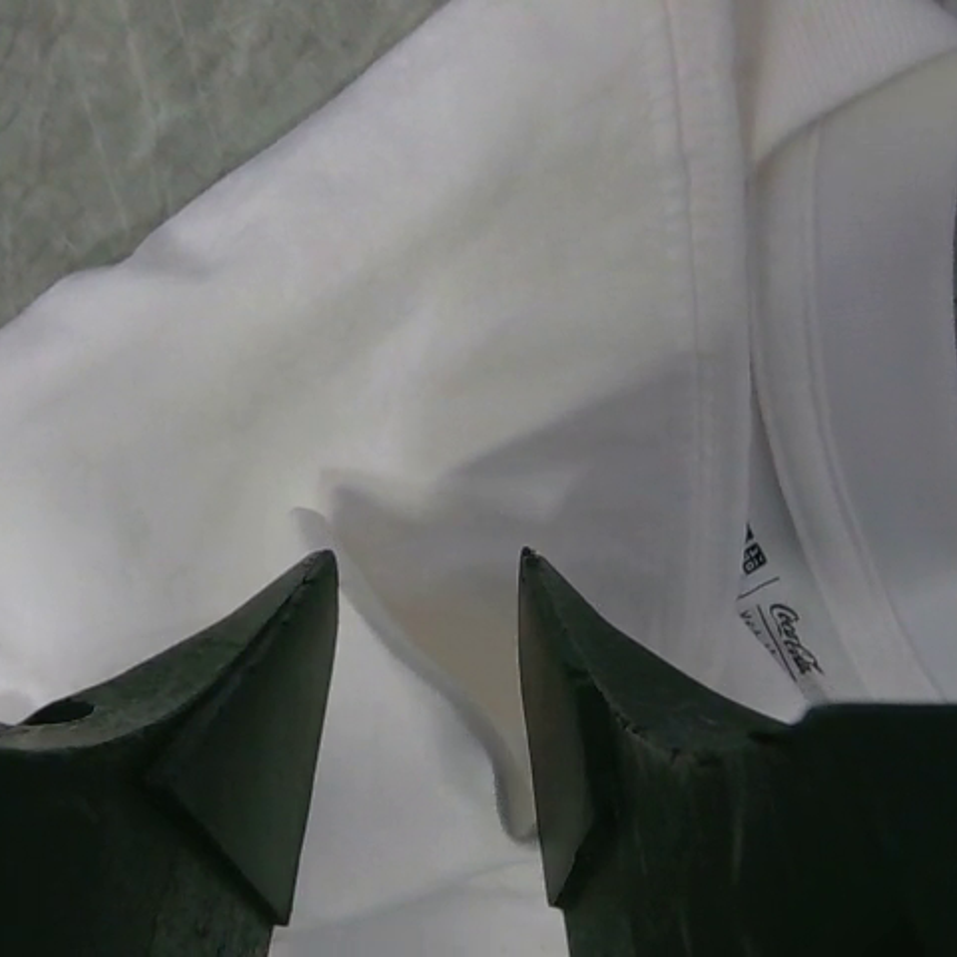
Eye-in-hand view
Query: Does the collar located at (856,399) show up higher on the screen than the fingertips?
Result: yes
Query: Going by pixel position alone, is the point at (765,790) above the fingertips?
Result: no
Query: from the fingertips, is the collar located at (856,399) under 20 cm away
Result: yes
